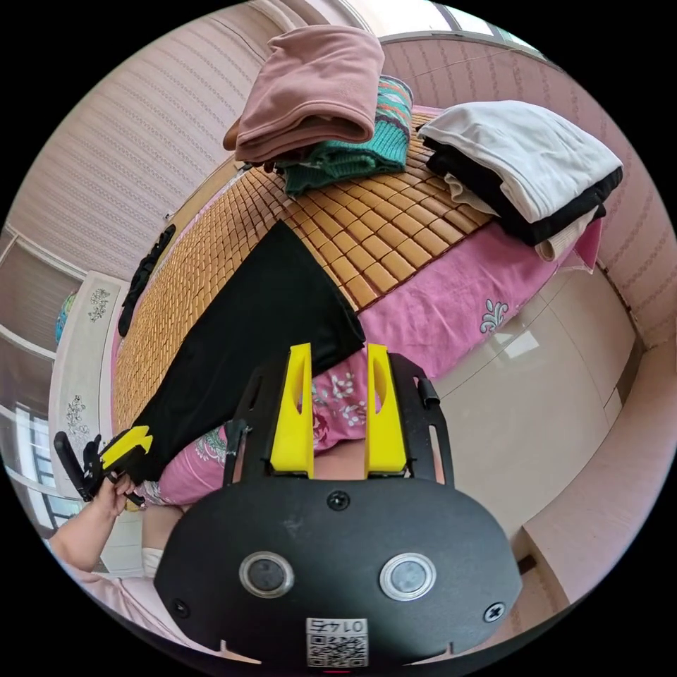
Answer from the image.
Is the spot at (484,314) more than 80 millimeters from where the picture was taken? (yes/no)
Yes.
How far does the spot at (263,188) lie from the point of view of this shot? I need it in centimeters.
40.5
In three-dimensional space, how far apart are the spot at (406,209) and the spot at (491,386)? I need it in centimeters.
61.3
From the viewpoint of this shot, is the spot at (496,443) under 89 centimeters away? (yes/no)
Yes.
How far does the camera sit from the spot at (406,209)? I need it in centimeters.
20.9
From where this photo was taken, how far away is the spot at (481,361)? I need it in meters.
0.570
